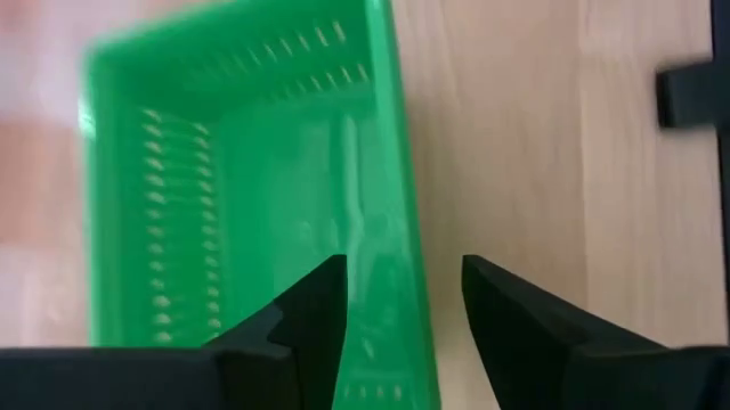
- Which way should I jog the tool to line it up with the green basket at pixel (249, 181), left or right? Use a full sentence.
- The side of the gripper that the green basket is on is the left.
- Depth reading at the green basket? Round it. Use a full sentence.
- The camera's distance to the green basket comes out to 17 cm.
